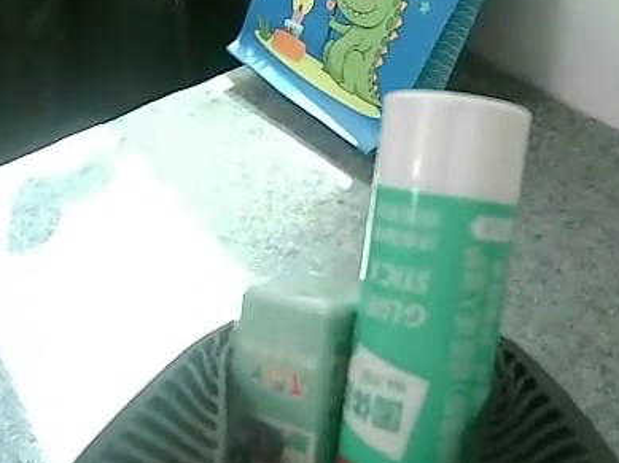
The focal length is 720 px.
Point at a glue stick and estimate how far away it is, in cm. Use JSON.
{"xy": [451, 148], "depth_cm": 9.3}
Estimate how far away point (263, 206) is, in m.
0.487
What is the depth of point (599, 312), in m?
0.402
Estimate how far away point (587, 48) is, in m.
0.521
